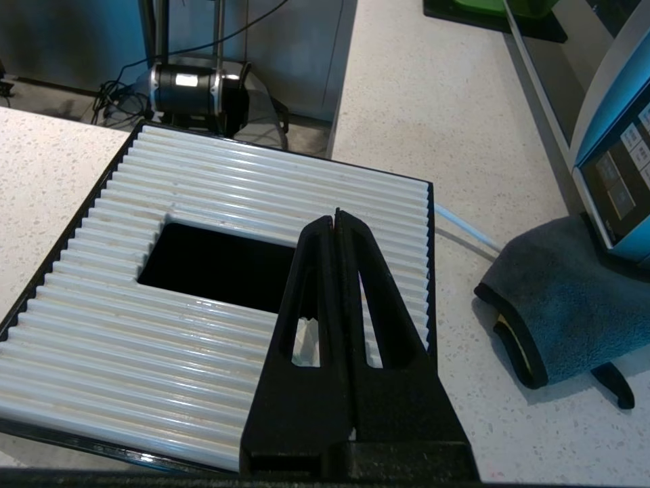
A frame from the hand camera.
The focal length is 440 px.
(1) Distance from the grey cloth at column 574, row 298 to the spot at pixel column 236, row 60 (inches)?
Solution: roughly 56.4 in
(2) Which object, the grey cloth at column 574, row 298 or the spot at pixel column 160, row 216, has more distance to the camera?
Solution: the grey cloth at column 574, row 298
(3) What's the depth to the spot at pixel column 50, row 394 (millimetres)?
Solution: roughly 114 mm
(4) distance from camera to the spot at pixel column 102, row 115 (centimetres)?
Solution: roughly 129.7 cm
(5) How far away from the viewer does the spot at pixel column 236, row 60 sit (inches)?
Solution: roughly 58.7 in
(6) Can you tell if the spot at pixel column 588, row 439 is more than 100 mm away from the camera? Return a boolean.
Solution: true
